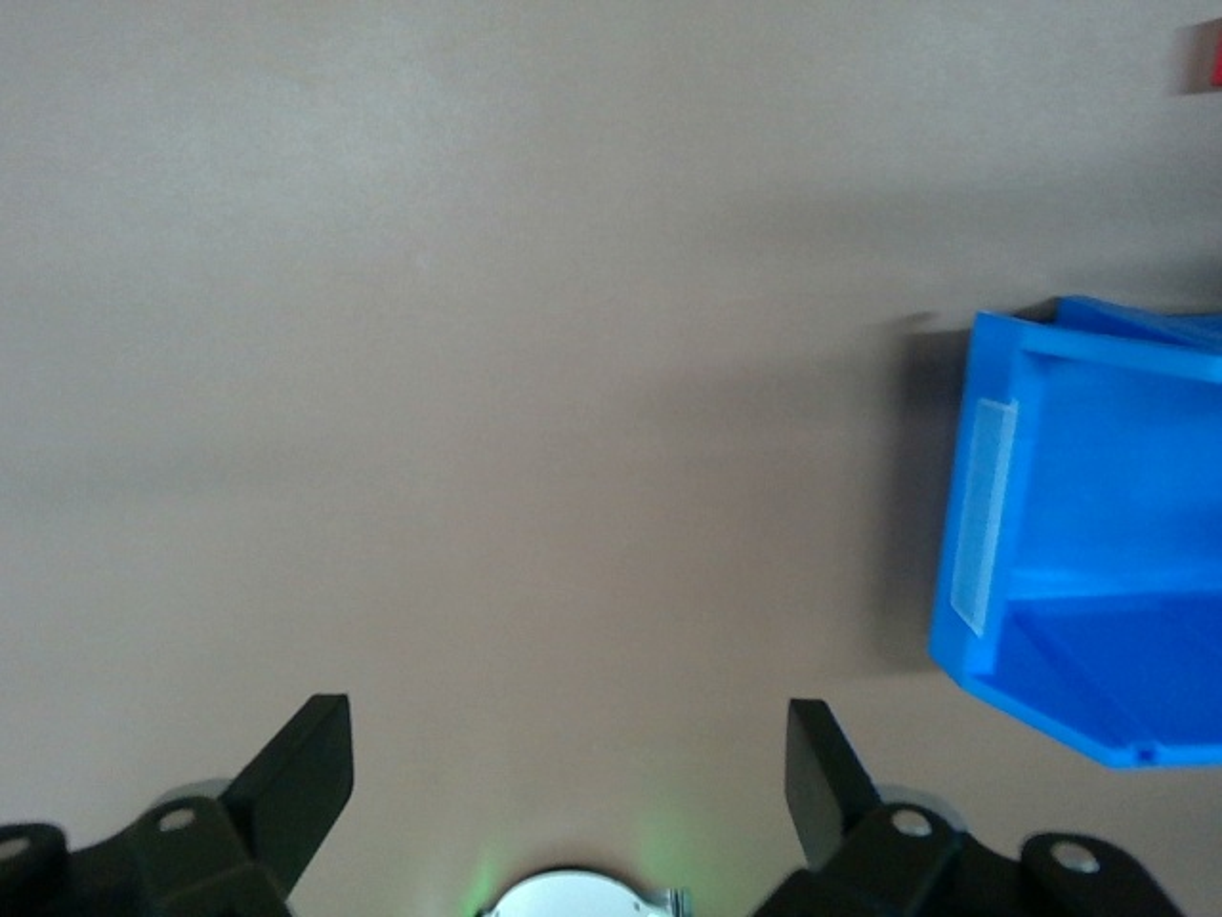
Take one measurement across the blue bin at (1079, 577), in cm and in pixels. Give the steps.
Real size ~ 25.7 cm
Opposite edges: (1075, 298), (1075, 747)
Size in pixels = 747 - 298 = 449 px
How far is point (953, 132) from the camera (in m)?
0.406
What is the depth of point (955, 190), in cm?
41.7
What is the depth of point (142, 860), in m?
0.098
